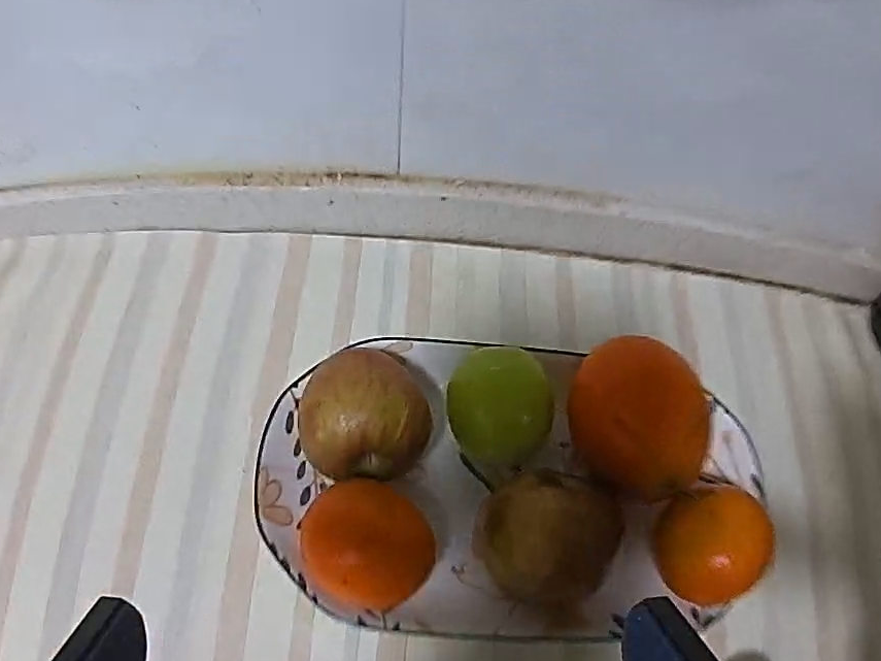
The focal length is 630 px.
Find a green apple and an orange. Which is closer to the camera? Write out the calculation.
Green apple: at (499, 399), depth ≈ 29.7 cm
Orange: at (367, 543), depth ≈ 26.0 cm
Comparison: 26.0 < 29.7
Closer: orange
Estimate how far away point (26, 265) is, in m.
0.402
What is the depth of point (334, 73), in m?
0.306
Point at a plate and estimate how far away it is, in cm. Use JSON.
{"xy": [459, 599], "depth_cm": 29.8}
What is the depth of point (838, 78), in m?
0.247
